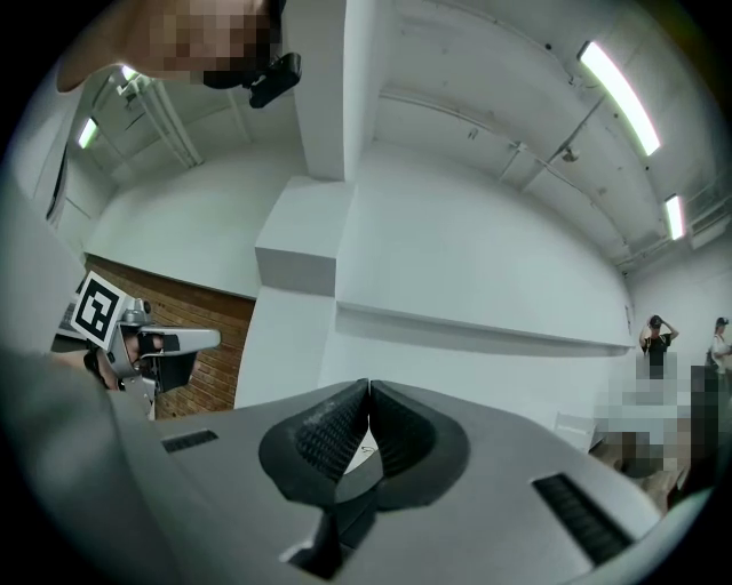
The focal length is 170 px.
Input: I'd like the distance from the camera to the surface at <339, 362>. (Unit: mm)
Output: Estimated at 916 millimeters.
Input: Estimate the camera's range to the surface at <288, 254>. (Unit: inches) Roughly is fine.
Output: Looks like 29 inches.
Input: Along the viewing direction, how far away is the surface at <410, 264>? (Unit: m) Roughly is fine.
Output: Roughly 0.97 meters.
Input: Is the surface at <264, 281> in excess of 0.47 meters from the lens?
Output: yep
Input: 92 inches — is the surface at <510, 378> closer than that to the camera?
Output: yep
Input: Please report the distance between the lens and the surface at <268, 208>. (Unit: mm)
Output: I'd say 1076 millimeters.
